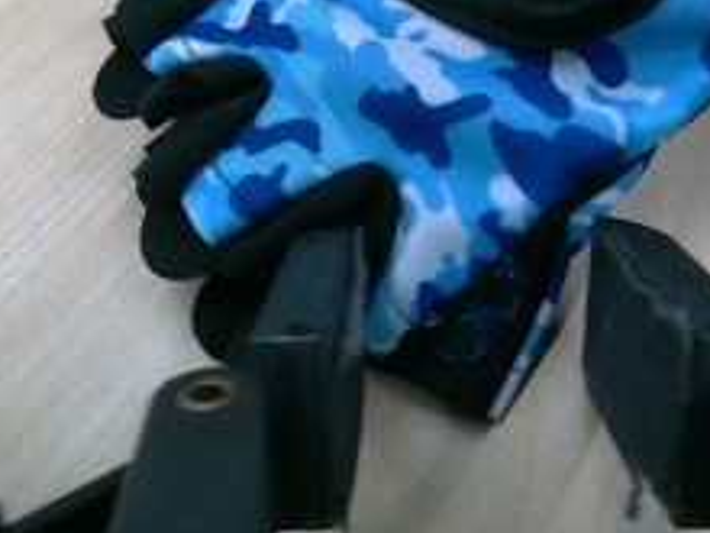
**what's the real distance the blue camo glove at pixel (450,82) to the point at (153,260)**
4.7 cm

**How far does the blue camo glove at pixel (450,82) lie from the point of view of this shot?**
9.4 cm

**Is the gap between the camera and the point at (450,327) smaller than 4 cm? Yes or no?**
no

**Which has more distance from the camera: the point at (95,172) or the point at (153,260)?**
the point at (95,172)

